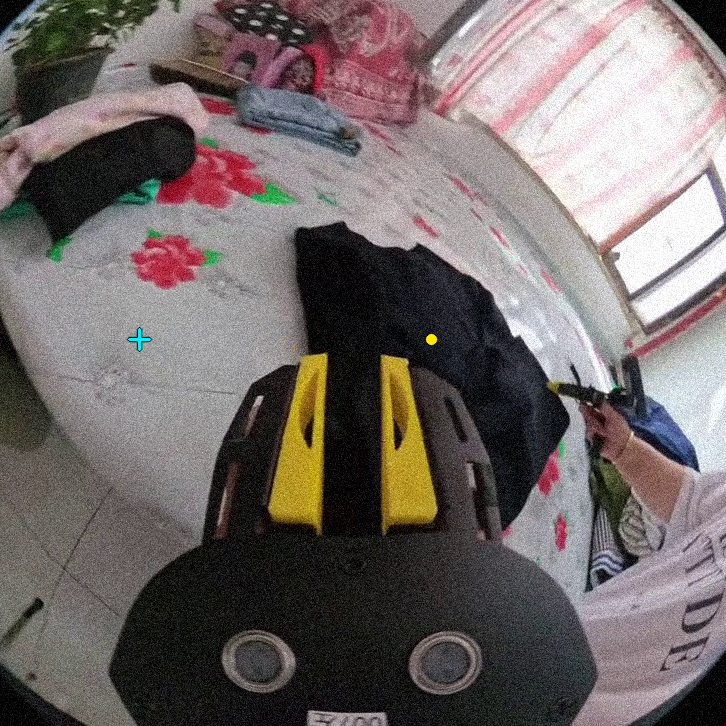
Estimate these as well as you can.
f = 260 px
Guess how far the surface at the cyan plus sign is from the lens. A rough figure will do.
I'd say 0.17 m.
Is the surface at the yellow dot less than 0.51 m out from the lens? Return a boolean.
true
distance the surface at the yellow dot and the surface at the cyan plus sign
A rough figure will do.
About 0.33 m.
